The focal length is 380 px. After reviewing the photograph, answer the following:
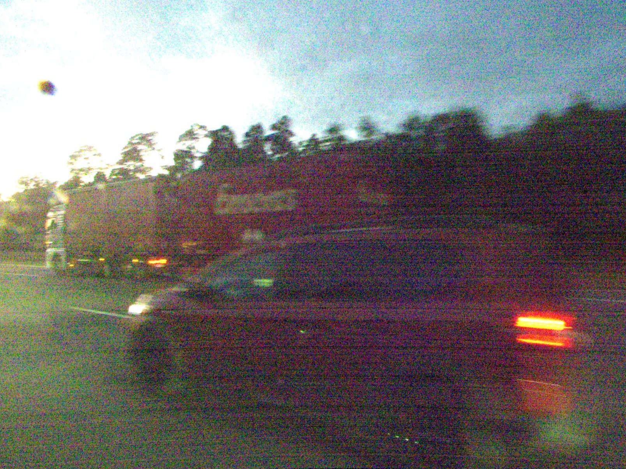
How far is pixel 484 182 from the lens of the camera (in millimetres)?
32176

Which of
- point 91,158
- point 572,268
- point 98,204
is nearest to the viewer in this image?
point 572,268

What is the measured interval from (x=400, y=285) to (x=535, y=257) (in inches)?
32.0

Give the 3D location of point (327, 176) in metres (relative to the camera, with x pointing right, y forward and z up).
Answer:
(0.41, 10.76, 1.54)

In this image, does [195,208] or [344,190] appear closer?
[344,190]

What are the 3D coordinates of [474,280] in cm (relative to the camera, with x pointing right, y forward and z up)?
(101, 233, -27)

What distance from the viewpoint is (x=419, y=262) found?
8.47 ft

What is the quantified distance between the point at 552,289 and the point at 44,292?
1427 cm

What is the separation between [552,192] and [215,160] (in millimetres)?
43645

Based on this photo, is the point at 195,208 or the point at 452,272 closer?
the point at 452,272

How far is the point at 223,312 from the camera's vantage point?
3.40m

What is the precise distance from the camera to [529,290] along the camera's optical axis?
2139mm

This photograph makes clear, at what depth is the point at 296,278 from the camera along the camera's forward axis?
3.10m

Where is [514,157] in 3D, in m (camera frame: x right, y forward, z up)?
(17.25, 31.97, 6.32)

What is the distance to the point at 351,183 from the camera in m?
10.3

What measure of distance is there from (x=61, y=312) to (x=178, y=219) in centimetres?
639

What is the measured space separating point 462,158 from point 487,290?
114 feet

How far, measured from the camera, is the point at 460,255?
2.40 meters

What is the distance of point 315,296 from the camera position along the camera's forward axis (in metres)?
3.12

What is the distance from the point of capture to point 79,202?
18.9 meters

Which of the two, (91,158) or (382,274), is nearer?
(382,274)

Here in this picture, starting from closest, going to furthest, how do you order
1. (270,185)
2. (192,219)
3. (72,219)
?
(270,185) < (192,219) < (72,219)

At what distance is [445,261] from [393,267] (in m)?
0.40
